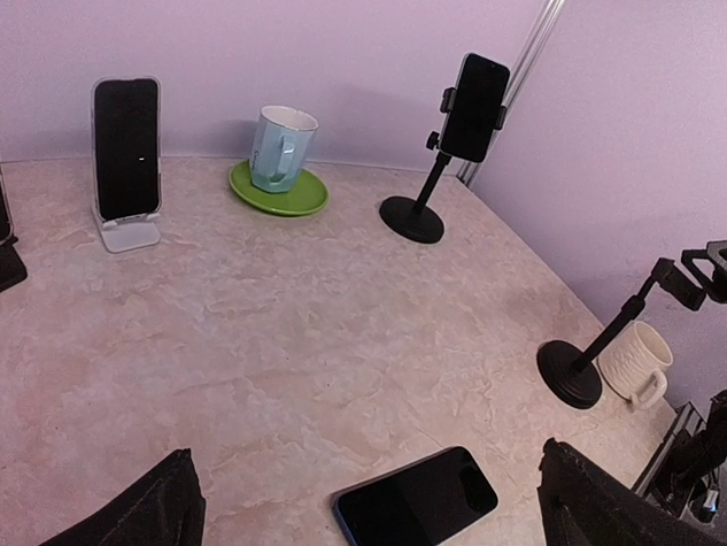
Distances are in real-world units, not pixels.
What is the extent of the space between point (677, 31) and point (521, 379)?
0.712 metres

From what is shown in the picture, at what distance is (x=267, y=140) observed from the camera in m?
0.508

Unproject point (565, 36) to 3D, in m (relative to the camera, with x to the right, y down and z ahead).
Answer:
(0.443, -0.519, 0.709)

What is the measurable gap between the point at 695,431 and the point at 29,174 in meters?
1.134

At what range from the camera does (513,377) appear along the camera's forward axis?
46.3 centimetres

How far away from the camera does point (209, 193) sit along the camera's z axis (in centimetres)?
52.4

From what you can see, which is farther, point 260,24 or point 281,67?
point 281,67

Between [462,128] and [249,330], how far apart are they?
14.63 inches

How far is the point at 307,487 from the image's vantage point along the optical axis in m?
0.281

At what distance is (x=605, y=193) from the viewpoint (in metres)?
0.701

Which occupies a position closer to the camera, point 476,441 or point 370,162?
point 476,441

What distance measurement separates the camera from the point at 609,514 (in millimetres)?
59

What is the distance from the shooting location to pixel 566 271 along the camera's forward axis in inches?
31.23

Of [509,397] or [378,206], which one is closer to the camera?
[509,397]

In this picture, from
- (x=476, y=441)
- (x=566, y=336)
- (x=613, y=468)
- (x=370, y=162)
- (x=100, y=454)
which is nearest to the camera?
(x=100, y=454)

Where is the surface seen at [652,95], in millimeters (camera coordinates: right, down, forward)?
(550, -337, 583)

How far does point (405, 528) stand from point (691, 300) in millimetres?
377

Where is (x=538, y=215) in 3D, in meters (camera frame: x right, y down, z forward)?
(0.388, -0.128, 0.841)

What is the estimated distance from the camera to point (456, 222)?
0.730m

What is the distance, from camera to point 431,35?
65.8cm

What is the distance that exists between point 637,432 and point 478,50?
754 mm

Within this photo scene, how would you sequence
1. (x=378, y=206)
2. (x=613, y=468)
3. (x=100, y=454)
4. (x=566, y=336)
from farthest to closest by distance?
(x=378, y=206) → (x=566, y=336) → (x=613, y=468) → (x=100, y=454)

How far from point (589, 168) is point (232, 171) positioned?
676 millimetres
